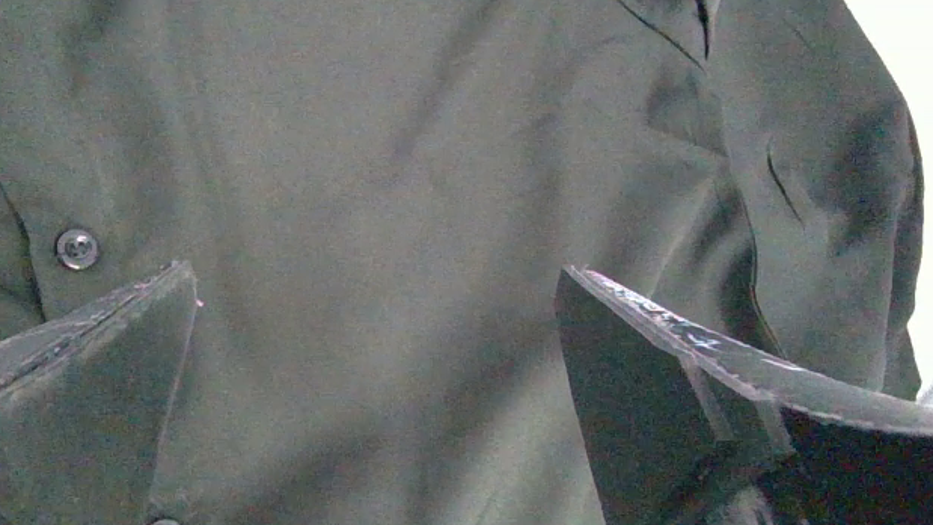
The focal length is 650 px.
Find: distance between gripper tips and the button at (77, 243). 0.103 metres
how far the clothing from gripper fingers 0.119 metres
